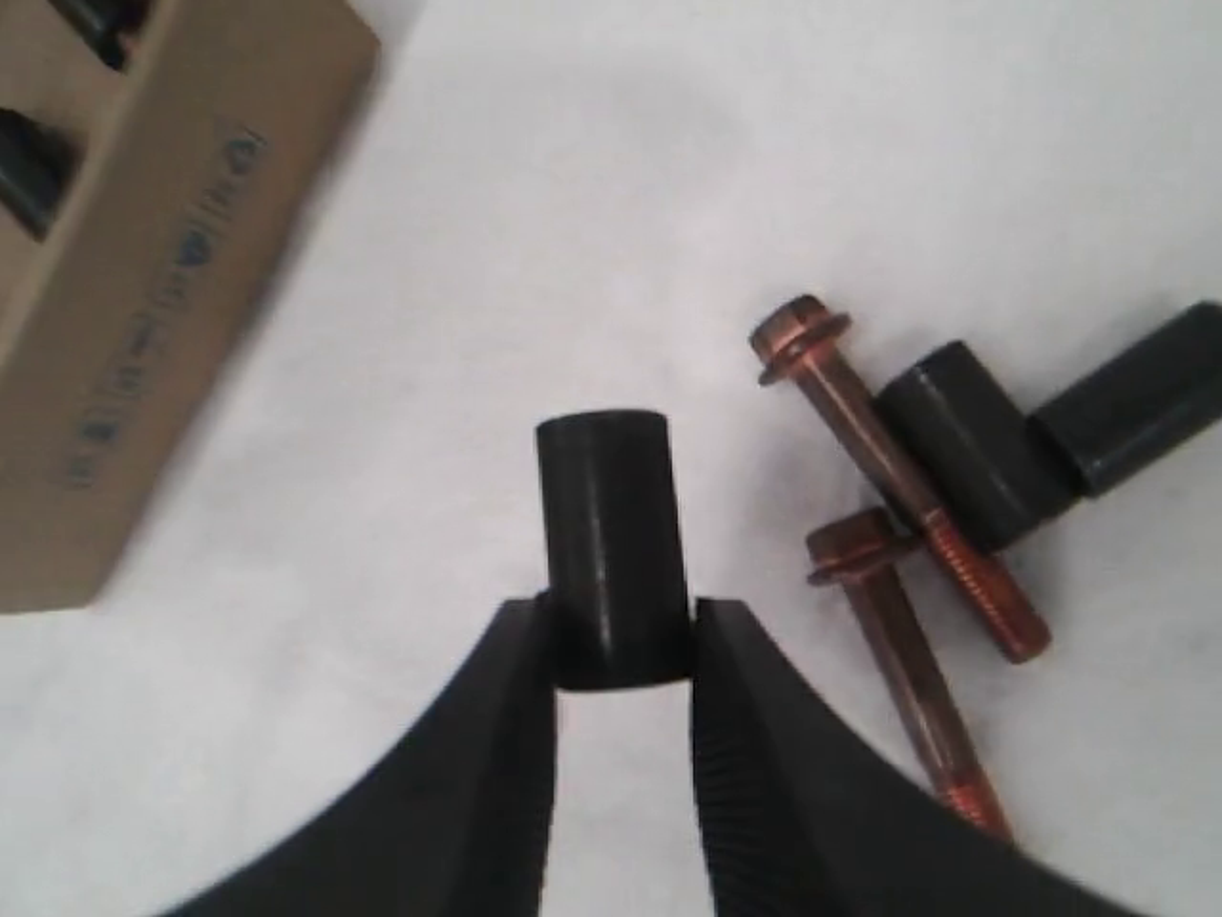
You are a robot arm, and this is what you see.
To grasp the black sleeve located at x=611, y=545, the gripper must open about 0.7 inches.
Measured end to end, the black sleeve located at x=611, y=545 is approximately 1.3 inches.
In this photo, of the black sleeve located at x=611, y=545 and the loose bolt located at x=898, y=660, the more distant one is the loose bolt.
